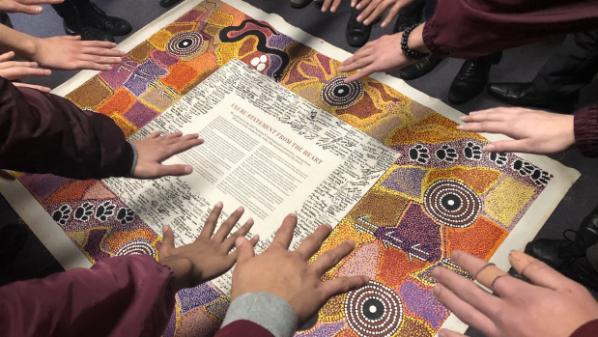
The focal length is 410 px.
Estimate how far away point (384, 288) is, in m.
0.942
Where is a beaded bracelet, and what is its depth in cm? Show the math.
Location: (406, 48)
Opposite edges: (407, 28), (413, 59)
Span in pixels = sqrt((413 - 407)^2 + (59 - 28)^2) = 32 px
Actual span ≈ 7.5 cm
Depth = focal length * actual span / span in pixels = 410 * 7.5 / 32 = 96.1 cm
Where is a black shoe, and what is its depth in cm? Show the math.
Location: (529, 97)
Opposite edges: (488, 88), (573, 105)
Span in pixels = sqrt((573 - 488)^2 + (105 - 88)^2) = 87 px
Actual span ≈ 25.2 cm
Depth = focal length * actual span / span in pixels = 410 * 25.2 / 87 = 118.8 cm
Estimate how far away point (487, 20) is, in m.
0.822
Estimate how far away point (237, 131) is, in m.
1.161
